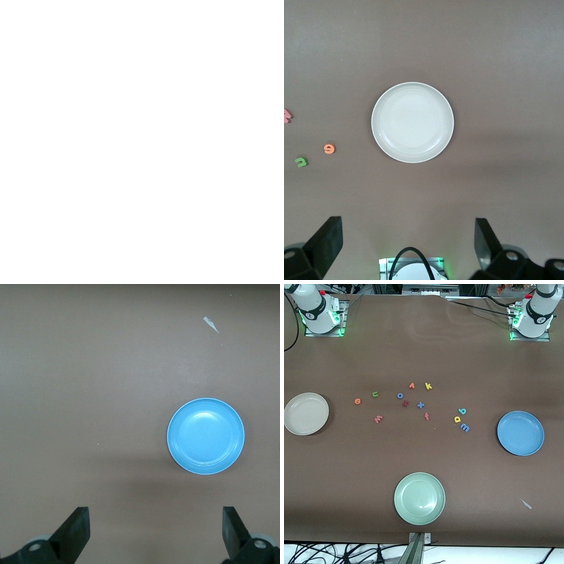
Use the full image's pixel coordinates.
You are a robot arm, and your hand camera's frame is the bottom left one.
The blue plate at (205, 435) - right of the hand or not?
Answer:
Yes.
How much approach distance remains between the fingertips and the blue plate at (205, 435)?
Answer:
Roughly 0.429 metres ahead of the tips.
